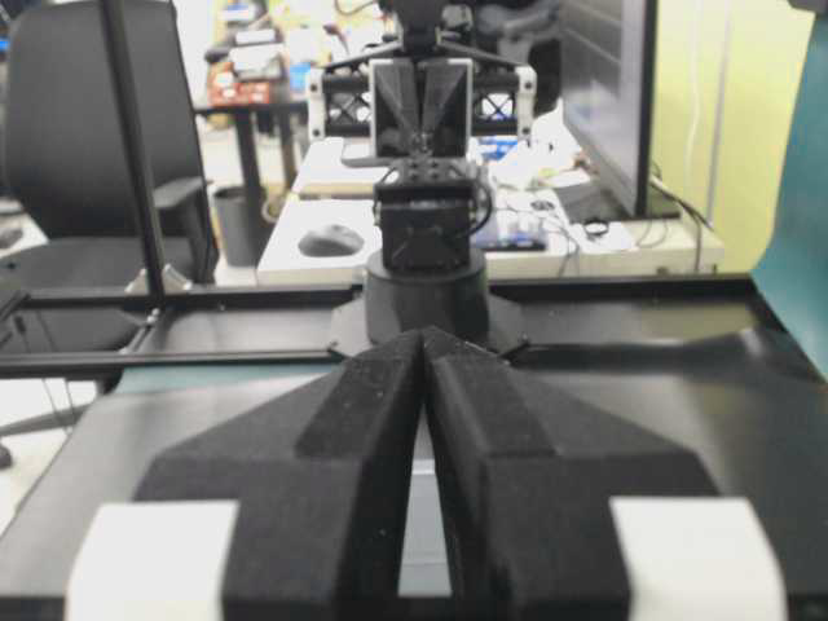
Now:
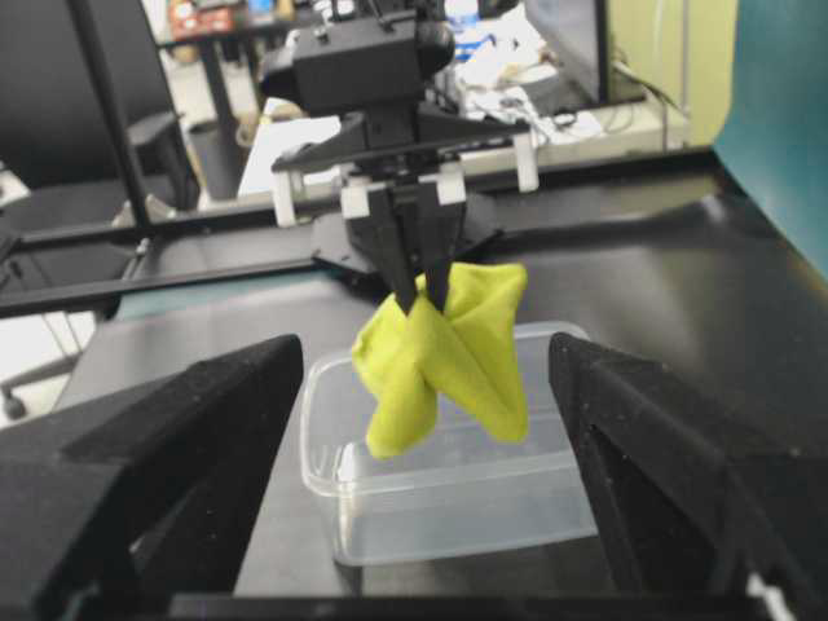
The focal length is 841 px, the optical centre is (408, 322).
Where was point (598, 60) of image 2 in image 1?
[637, 174]
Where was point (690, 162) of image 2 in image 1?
[726, 289]
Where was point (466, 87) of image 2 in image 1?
[497, 185]
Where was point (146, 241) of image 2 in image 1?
[158, 311]
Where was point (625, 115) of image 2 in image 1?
[658, 231]
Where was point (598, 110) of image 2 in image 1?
[630, 223]
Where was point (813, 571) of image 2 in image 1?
on the gripper
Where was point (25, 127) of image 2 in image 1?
[51, 176]
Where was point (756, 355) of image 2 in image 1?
[794, 510]
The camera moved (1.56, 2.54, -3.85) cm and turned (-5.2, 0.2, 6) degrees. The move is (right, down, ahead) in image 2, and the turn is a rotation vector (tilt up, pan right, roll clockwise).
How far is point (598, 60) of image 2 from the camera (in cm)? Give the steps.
In image 1: (637, 174)
Lens distortion: small
With the camera's turn undone = (637, 174) rotated by (5.2, -0.2, -6) degrees = (618, 70)
Parallax in x = 618 - 598 = 20 px
Pixels from centre = 618 - 408 = 210 px
Depth = (focal length * move right - pixels from centre * move ahead) / parallax = (841 * 1.56 - 210 * (-3.85)) / 20 = (1311.96 - (-808.5)) / 20 = 2120.46 / 20 = 106.0 cm
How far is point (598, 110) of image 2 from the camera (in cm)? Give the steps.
In image 1: (630, 223)
Lens distortion: small
With the camera's turn undone = (630, 223) rotated by (5.2, -0.2, -6) degrees = (615, 122)
Parallax in x = 615 - 598 = 17 px
Pixels from centre = 615 - 408 = 207 px
Depth = (focal length * move right - pixels from centre * move ahead) / parallax = (841 * 1.56 - 207 * (-3.85)) / 17 = (1311.96 - (-796.95)) / 17 = 2108.91 / 17 = 124.1 cm
